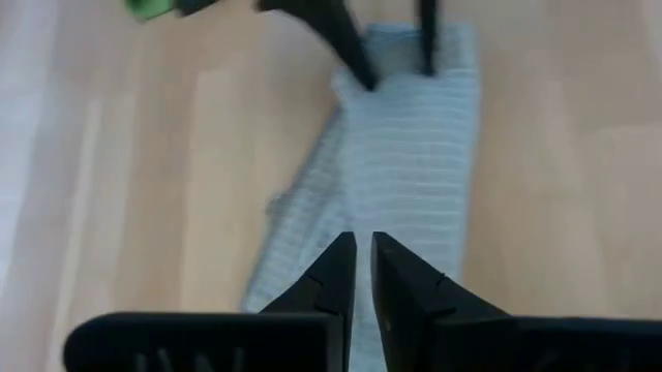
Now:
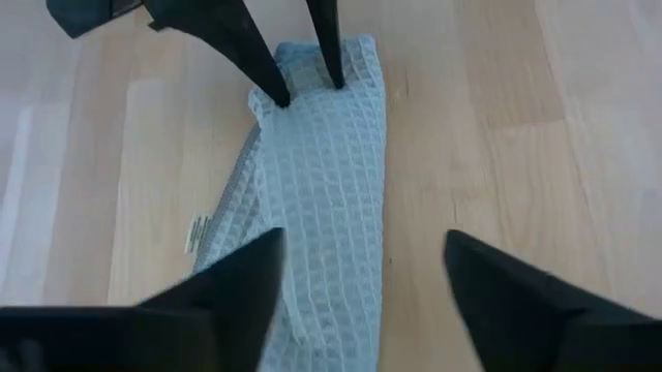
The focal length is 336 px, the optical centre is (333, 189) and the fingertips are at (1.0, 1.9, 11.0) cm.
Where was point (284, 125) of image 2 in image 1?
[373, 108]
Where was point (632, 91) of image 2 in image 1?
out of view
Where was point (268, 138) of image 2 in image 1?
[355, 121]
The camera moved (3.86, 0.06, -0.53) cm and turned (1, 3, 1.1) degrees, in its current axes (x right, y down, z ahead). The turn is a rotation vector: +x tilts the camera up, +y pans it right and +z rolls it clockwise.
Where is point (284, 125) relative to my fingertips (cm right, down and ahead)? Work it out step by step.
Same point in image 1: (373, 108)
Lens distortion: small
With the camera's turn undone = (373, 108) rotated by (-1, -3, -1.1) degrees = (354, 114)
Parallax in x = 354 - 284 = 70 px
Pixels from centre = 354 - 333 = 21 px
Depth = (focal length · move right - pixels from centre · move ahead) / parallax = (336 · 3.86 - 21 · (-0.53)) / 70 = (1296.96 - (-11.13)) / 70 = 1308.09 / 70 = 18.7 cm
Right of the camera = (x - centre x) · depth / focal length = (284 - 333) · 18.7 / 336 = -2.7 cm
Down from the camera = (y - centre y) · depth / focal length = (125 - 189) · 18.7 / 336 = -3.6 cm
Offset = (right, down, depth) - fingertips = (-2.7, -3.6, 18.7) - (1.0, 1.9, 11.0) = (-3.7, -5.5, 7.7) cm
Between the fingers? no
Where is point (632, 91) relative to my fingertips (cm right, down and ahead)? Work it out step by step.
Same point in image 1: out of view, so can't triangulate
Estimated depth ≈ 18.1 cm
Right of the camera ≈ 16.3 cm
Down from the camera ≈ -5.3 cm
Offset = (right, down, depth) - fingertips = (16.3, -5.3, 18.1) - (1.0, 1.9, 11.0) = (15.3, -7.2, 7.1) cm
Between the fingers? no
